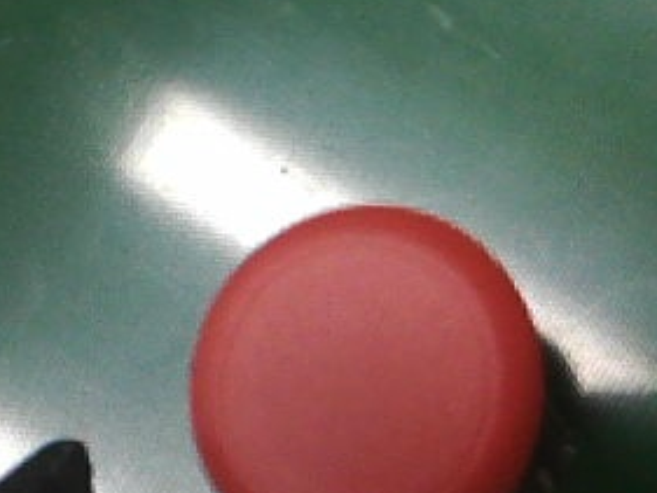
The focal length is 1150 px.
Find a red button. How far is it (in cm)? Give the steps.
Pixel: (370, 363)
Opposite edges: (192, 389), (543, 389)
Size in pixels = 543 - 192 = 351 px
Physical size ≈ 3.5 cm
Depth = focal length × physical size / size in pixels = 1150 × 3.5 / 351 = 11.5 cm
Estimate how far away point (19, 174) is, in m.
0.21
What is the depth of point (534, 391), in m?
0.11
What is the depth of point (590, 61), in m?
0.20
